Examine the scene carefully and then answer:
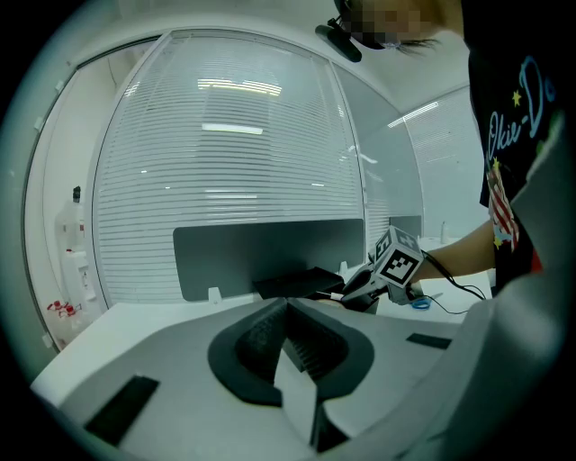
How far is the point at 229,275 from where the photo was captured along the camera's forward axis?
400 millimetres

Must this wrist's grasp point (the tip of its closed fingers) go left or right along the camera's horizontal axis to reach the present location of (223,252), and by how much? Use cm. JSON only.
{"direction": "left", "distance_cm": 19.8}

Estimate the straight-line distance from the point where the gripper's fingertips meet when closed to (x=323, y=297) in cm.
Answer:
25.1

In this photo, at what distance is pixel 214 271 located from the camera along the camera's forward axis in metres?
0.38

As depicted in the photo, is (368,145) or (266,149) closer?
(266,149)

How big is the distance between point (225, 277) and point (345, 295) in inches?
13.68

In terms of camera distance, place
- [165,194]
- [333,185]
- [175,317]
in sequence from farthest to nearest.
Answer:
[333,185], [165,194], [175,317]

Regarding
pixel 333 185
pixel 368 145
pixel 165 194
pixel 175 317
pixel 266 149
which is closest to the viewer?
pixel 175 317

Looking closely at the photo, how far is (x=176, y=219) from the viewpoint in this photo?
0.37 metres

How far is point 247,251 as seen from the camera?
0.42 metres

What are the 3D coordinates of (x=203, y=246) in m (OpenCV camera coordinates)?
(-0.244, 0.053, 0.370)

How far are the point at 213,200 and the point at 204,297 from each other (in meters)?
0.32

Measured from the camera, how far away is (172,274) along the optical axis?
360mm

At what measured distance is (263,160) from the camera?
1.604ft

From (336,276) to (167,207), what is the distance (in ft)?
1.92

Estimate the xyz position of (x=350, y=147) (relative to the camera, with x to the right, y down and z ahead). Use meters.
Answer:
(0.377, -0.470, 0.671)

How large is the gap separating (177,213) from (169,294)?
0.914 feet

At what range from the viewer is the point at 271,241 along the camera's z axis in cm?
45.3

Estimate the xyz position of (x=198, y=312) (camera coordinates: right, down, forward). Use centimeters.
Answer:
(-25.4, 24.8, 32.0)

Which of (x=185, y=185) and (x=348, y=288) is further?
(x=185, y=185)

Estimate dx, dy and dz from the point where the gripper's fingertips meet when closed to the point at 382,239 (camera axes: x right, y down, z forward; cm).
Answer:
(18.7, -3.2, 12.9)

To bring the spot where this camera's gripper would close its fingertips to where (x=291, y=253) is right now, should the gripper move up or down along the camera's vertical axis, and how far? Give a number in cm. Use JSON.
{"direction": "down", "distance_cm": 3.7}

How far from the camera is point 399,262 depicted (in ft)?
0.59

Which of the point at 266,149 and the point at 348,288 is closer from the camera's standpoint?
the point at 348,288

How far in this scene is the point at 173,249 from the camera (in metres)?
0.36

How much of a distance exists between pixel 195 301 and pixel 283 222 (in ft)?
1.29

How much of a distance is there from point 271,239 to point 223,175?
0.928 feet
